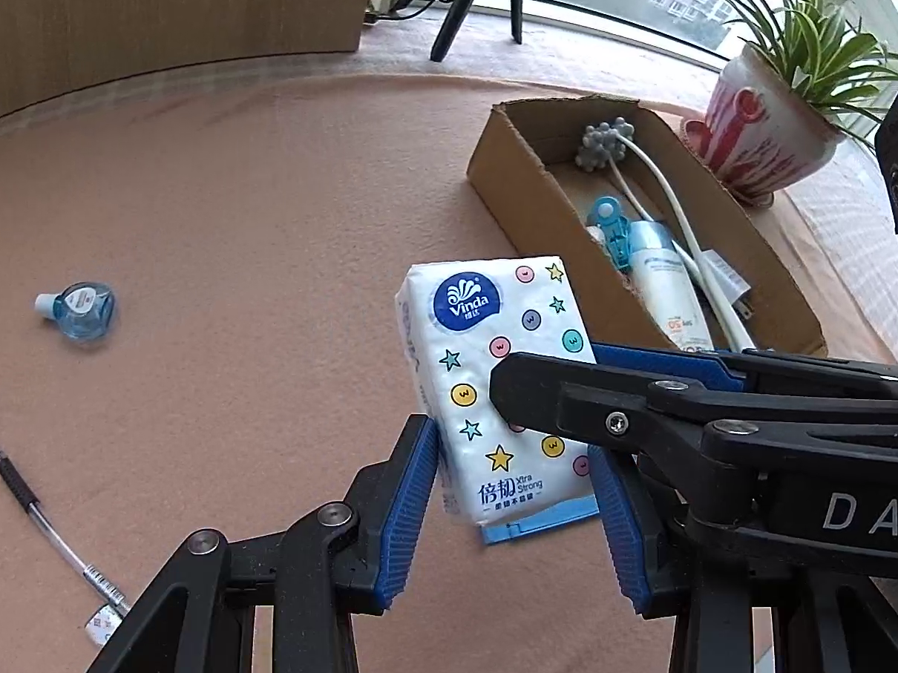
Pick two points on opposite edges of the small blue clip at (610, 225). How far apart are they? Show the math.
Actual size ≈ 4.4 cm
Edges: (595, 201), (630, 255)
Apparent size = √((630 - 595)² + (255 - 201)²) = 64 px
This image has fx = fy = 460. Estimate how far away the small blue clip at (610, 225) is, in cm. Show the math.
Depth = focal length · actual size / apparent size = 460 · 4.4 / 64 = 31.6 cm
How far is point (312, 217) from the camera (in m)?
0.251
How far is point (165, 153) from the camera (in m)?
0.230
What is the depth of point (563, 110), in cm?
31.5
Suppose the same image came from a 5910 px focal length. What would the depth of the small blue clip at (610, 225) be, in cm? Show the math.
Depth = focal length · actual size / apparent size = 5910 · 4.4 / 64 = 406.3 cm
